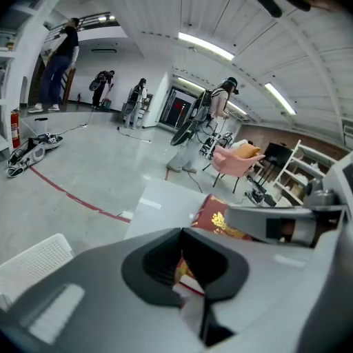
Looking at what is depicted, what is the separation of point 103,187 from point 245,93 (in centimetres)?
484.4

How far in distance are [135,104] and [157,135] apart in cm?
122.9

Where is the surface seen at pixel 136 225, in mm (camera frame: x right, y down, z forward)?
(-86, 105, 203)

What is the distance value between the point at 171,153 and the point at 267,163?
11.724 feet

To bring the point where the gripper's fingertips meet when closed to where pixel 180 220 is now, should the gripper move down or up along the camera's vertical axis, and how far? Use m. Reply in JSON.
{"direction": "down", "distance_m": 0.065}

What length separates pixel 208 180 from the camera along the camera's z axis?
5.798 feet

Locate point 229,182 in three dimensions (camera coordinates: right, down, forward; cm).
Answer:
(119.8, 13.5, 220.2)

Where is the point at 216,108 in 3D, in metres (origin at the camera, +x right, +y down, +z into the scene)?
(0.496, -0.848, 1.104)

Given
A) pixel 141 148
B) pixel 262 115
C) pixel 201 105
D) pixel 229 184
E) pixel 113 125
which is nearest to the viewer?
pixel 201 105

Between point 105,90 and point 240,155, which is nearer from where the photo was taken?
point 240,155

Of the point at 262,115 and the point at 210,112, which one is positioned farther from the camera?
the point at 262,115

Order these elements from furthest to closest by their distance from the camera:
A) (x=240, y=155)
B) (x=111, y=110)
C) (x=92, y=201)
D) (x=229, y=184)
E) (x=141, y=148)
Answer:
1. (x=111, y=110)
2. (x=229, y=184)
3. (x=141, y=148)
4. (x=240, y=155)
5. (x=92, y=201)

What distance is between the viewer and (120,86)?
2824 mm

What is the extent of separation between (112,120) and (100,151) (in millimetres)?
2542

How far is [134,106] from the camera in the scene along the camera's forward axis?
2.639 metres

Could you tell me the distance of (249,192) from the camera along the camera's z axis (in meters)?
1.930

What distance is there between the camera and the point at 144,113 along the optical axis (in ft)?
10.730

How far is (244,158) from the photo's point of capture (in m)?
1.511

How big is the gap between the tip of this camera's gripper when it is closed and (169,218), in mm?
157

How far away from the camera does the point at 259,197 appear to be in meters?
1.855

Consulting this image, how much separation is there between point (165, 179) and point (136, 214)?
1.019 m

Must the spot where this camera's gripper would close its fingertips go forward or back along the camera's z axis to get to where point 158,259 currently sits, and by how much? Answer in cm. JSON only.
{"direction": "back", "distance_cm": 3.3}

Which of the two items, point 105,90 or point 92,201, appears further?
point 105,90

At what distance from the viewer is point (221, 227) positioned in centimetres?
22.2

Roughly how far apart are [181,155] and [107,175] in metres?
0.983

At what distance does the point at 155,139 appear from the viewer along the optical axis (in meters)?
2.776

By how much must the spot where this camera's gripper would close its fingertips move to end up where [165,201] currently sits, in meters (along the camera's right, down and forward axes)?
(-0.046, 0.020, 0.194)
